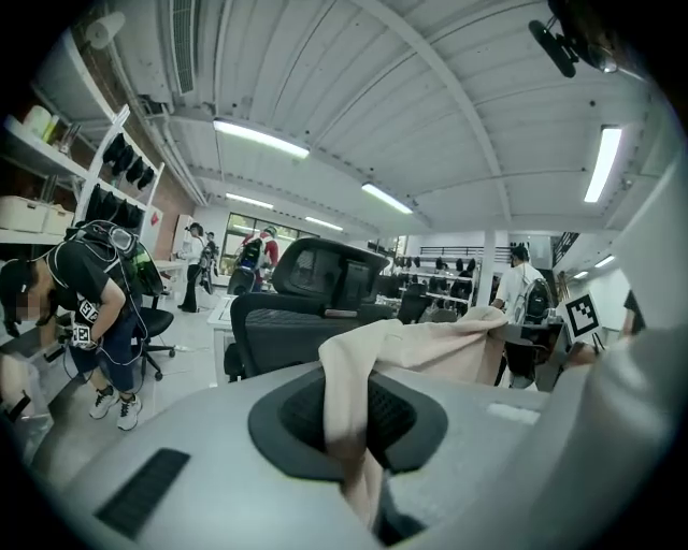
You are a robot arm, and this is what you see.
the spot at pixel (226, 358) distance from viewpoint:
0.6 m
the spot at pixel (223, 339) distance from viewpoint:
0.6 m
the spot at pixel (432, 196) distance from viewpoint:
2.8 m
